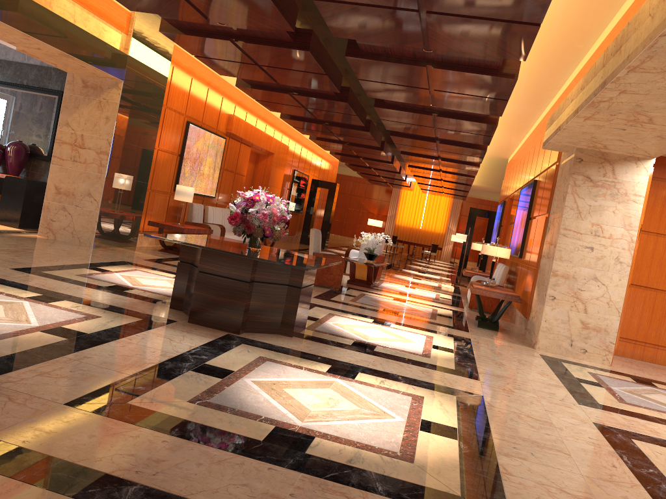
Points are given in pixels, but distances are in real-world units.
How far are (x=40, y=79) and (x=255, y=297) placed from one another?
7916 millimetres

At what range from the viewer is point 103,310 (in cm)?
521

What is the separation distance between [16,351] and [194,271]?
7.05ft

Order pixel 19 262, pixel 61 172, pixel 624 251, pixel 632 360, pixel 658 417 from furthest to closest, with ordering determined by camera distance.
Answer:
pixel 61 172 > pixel 632 360 > pixel 624 251 > pixel 19 262 > pixel 658 417

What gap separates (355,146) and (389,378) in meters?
11.9

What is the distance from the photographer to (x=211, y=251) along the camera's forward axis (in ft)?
17.6

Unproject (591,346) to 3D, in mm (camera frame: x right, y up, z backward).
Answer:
(3371, -1568, -7514)

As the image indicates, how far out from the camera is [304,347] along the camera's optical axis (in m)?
5.27

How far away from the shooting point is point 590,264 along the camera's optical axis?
754 cm

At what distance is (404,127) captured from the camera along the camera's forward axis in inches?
461

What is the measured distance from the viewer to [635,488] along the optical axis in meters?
3.37

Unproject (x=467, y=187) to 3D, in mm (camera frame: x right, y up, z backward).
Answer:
(5091, 1473, -21738)

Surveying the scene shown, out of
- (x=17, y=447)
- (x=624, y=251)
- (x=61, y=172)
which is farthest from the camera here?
(x=61, y=172)

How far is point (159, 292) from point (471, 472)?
4438 millimetres

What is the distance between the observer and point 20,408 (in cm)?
286

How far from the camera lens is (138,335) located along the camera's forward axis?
4.61 m

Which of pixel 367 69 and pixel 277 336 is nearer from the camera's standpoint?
pixel 277 336

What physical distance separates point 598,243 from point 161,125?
772 cm

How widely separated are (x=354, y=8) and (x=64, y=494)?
4856mm

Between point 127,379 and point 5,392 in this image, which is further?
point 127,379

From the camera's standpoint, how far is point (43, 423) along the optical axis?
2.75m

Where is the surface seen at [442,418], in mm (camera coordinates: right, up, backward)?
(757, -1329, -3978)

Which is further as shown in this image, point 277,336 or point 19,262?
point 19,262
